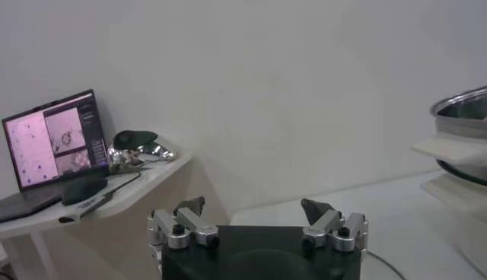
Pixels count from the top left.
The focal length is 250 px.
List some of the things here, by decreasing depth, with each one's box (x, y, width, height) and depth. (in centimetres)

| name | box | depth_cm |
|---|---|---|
| black laptop | [0, 90, 108, 132] | 76.1 |
| silver foil object | [107, 142, 69, 32] | 69.2 |
| black computer mouse | [62, 177, 45, 28] | 49.0 |
| metal pot | [430, 87, 57, 98] | 37.6 |

